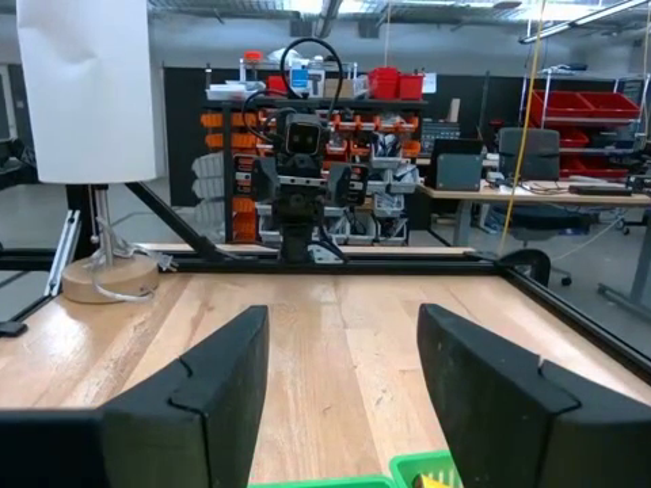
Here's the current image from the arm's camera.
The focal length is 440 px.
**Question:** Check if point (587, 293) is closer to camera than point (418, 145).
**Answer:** No

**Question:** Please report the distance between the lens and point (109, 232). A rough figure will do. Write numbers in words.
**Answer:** Sixty-five centimetres

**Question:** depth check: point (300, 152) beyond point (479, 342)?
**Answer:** Yes

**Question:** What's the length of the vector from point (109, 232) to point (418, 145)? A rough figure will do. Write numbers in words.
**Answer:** One hundred ninety-six centimetres

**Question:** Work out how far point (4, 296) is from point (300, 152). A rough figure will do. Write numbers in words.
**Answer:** Two hundred ninety-two centimetres

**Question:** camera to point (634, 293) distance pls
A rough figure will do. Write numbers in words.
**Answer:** Two hundred eighty-six centimetres

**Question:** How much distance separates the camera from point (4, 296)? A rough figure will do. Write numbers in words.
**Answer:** Two hundred sixty-seven centimetres

